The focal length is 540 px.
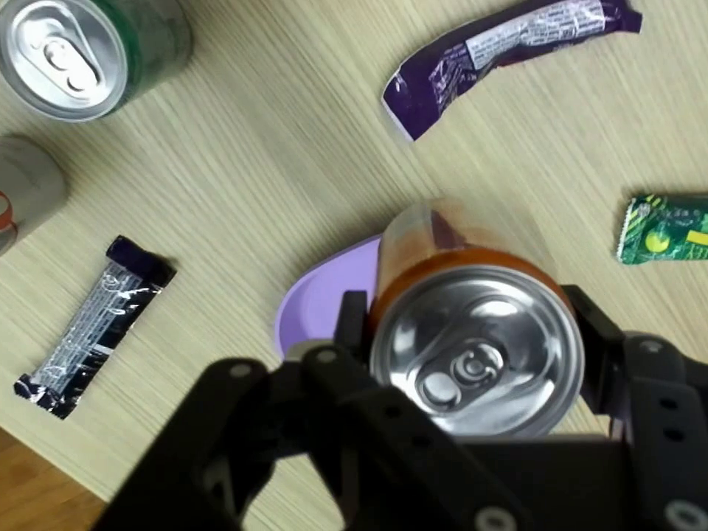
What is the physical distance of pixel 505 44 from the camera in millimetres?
285

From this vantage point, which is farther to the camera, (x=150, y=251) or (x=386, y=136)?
(x=150, y=251)

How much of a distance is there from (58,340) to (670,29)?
44.8 cm

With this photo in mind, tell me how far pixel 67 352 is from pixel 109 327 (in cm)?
3.9

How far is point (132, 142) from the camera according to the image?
0.34m

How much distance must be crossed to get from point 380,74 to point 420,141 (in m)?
0.05

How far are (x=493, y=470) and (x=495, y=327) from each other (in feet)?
0.18

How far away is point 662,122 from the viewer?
1.093ft

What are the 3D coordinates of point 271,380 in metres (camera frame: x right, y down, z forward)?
(-0.018, 0.026, 0.121)

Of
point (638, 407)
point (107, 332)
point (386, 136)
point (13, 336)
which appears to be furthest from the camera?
point (13, 336)

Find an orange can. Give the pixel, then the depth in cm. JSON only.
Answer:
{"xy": [479, 340], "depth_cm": 14.1}

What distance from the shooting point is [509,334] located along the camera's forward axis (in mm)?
140

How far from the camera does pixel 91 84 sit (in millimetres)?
226

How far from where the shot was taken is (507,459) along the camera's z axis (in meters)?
0.09

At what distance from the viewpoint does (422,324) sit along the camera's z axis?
141 millimetres

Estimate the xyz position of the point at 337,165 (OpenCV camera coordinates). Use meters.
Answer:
(-0.011, -0.065, 0.348)

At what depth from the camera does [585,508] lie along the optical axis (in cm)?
7.8

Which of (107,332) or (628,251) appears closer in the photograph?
(628,251)
